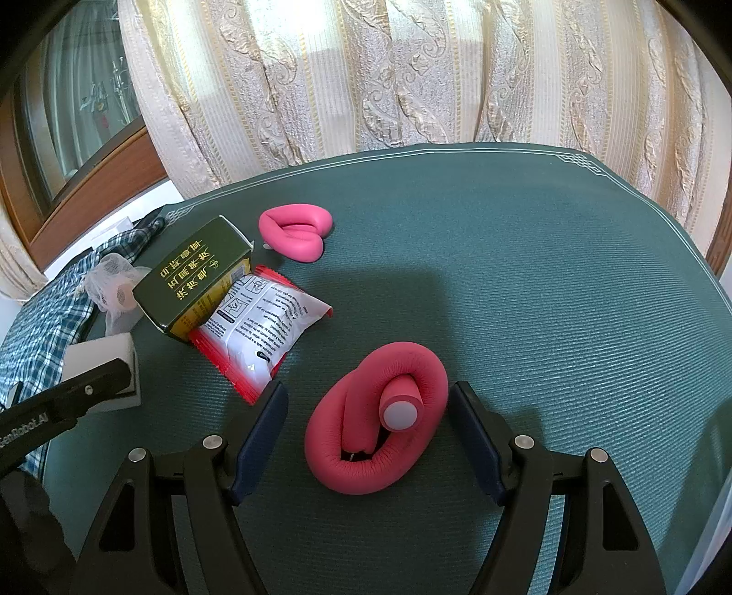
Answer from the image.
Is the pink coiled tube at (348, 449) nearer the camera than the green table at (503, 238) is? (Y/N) Y
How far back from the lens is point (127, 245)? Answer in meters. approx. 0.289 m
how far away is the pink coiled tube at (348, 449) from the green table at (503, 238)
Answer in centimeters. approx. 18.6 cm
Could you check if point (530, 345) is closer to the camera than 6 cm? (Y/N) N
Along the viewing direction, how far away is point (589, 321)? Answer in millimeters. approx. 134 mm
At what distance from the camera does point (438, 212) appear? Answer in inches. approx. 9.3 in
